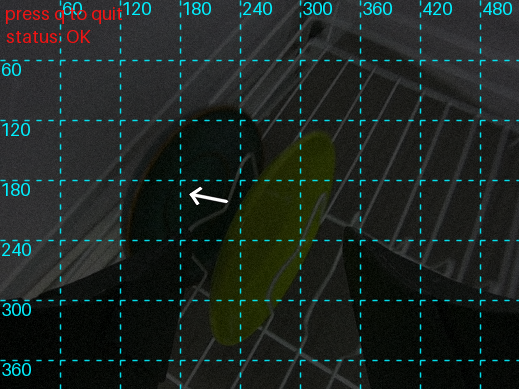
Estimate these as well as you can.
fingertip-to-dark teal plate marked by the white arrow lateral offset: left 2.0 inches
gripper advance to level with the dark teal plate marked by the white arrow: 2.3 inches
